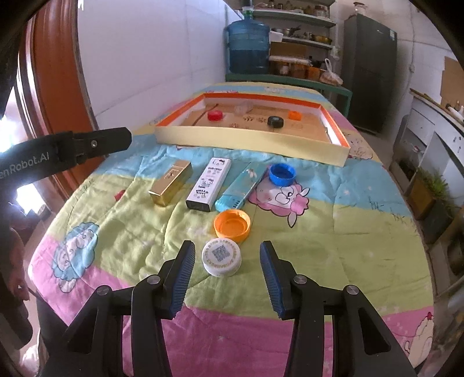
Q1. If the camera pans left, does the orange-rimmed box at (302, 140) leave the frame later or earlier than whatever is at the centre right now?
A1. Earlier

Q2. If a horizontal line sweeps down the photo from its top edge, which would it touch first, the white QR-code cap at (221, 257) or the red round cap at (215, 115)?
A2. The red round cap

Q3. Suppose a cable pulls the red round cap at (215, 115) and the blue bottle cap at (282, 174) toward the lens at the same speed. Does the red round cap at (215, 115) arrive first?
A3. No

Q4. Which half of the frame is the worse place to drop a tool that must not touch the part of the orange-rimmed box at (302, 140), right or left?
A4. Right

